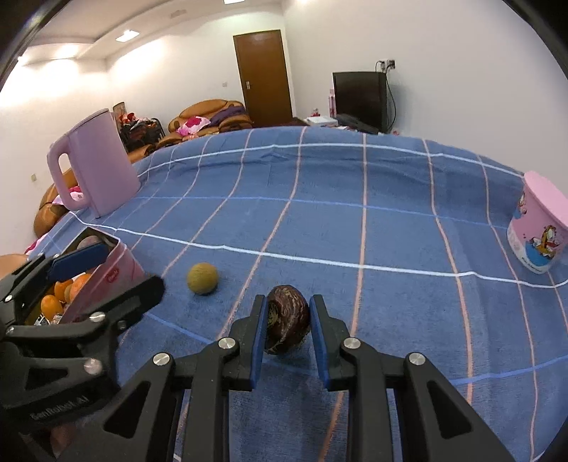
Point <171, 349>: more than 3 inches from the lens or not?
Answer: Yes
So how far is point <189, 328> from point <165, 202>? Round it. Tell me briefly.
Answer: Around 10 inches, point to point.
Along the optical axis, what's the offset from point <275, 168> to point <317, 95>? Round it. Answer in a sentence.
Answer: I'd say 85 inches.
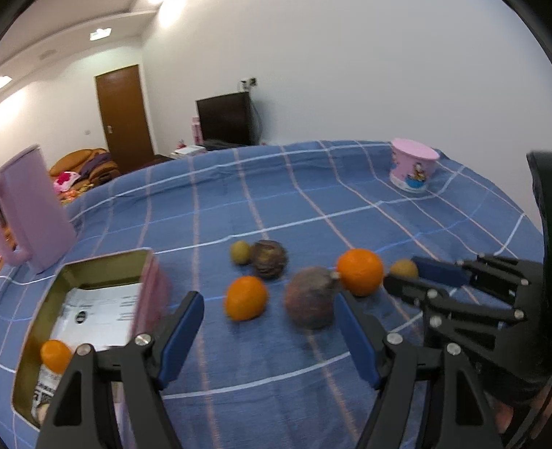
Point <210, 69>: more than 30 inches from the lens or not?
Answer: Yes
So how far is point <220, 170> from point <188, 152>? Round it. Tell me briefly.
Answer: Around 72 inches, point to point.
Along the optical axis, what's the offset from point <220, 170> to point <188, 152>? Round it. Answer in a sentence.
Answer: I'd say 61 inches.
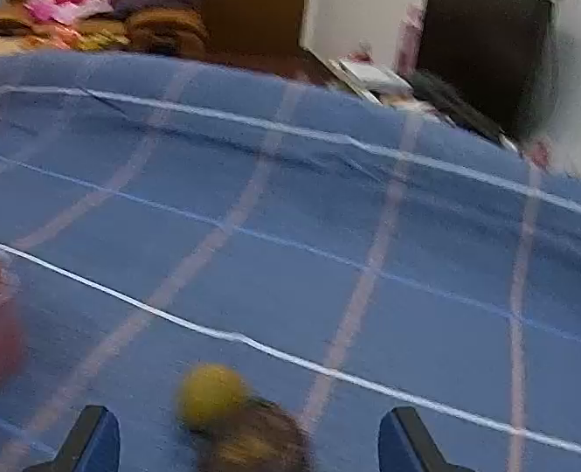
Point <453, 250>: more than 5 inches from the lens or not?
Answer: Yes
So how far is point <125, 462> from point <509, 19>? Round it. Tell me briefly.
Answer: Around 64 inches, point to point.
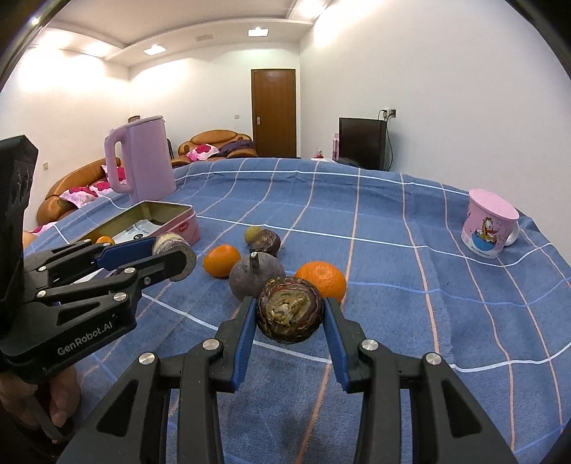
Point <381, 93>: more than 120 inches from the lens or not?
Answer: No
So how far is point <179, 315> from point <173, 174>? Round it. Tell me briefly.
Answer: Around 18 inches, point to point.
